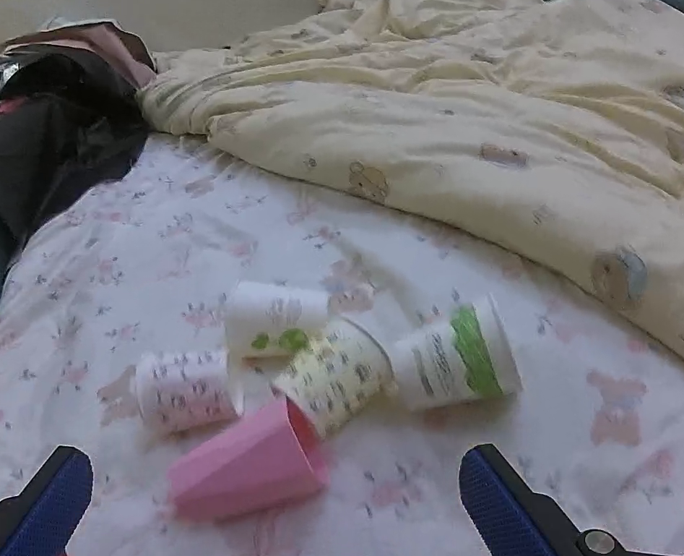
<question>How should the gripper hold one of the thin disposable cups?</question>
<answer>Gently, to avoid crushing it</answer>
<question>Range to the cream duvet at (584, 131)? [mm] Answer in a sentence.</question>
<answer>Relative to the camera, the cream duvet at (584, 131) sits at a depth of 453 mm.</answer>
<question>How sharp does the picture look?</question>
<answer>Slightly soft and blurry</answer>
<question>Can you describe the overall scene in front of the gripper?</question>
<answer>Several cups lie on their sides on a pale, patterned bed sheet, between the two gripper fingers. A rumpled, cream-coloured quilt with cartoon prints covers the far part of the bed. Something black is bunched up at the left edge.</answer>
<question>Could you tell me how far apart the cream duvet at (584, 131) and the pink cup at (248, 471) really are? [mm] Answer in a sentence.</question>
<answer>The estimated distance from the pink cup at (248, 471) to the cream duvet at (584, 131) is 498 mm.</answer>
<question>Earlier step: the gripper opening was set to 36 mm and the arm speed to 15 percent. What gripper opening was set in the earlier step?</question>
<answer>The gripper opening was set to 36 mm.</answer>
